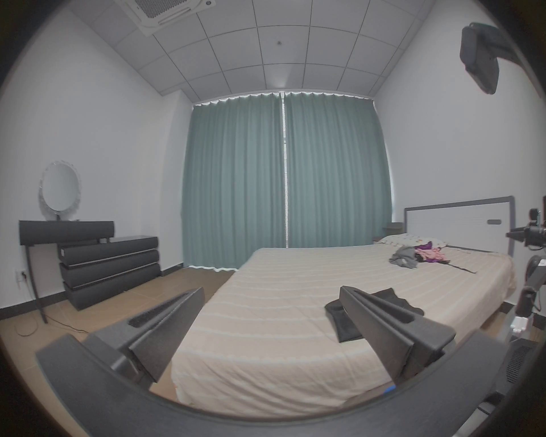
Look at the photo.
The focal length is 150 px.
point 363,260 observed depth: 1.015 m
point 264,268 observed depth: 0.976 m
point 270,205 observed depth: 2.044 m
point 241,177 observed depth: 2.068 m
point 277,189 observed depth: 2.031 m
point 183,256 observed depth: 2.119 m
